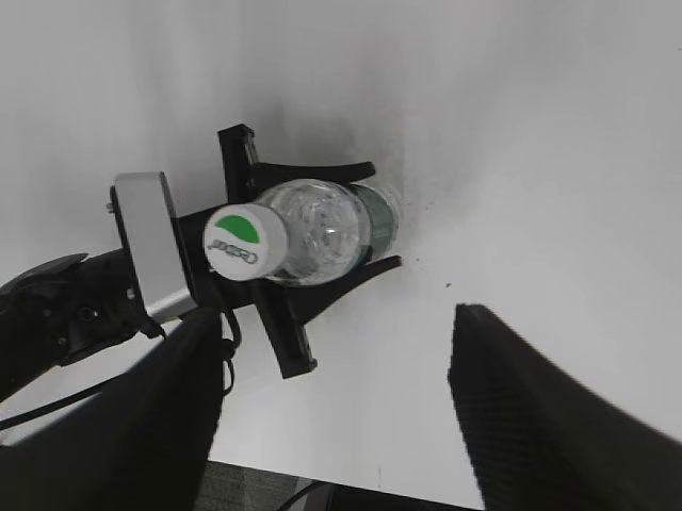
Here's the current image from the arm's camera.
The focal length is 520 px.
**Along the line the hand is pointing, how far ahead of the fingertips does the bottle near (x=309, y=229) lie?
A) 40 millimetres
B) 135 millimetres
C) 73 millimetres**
B)

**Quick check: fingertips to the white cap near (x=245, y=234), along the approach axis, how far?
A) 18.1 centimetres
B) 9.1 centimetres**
B)

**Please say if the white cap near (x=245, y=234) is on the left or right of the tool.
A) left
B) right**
A)

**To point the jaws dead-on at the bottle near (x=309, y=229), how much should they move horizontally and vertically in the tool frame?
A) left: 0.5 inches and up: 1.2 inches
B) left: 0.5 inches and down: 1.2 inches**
B)

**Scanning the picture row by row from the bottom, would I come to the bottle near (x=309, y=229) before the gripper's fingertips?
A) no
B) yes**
A)

